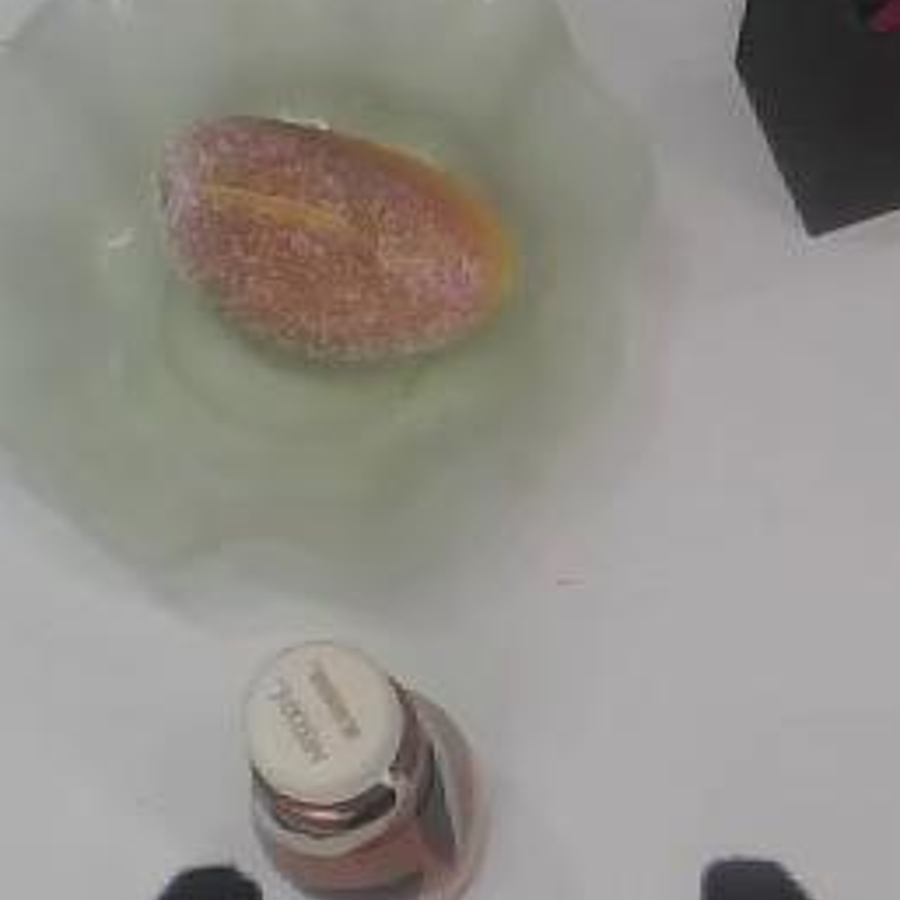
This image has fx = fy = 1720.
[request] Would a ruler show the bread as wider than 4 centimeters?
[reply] Yes.
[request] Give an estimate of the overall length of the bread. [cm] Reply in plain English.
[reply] The real-world length of the bread comes to approximately 10.7 centimeters.
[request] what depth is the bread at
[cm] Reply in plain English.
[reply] The camera is separated from the bread by 49.8 centimeters.
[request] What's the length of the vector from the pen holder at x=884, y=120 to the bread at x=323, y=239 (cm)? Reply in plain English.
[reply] The direct distance between the pen holder at x=884, y=120 and the bread at x=323, y=239 works out to 16.5 centimeters.
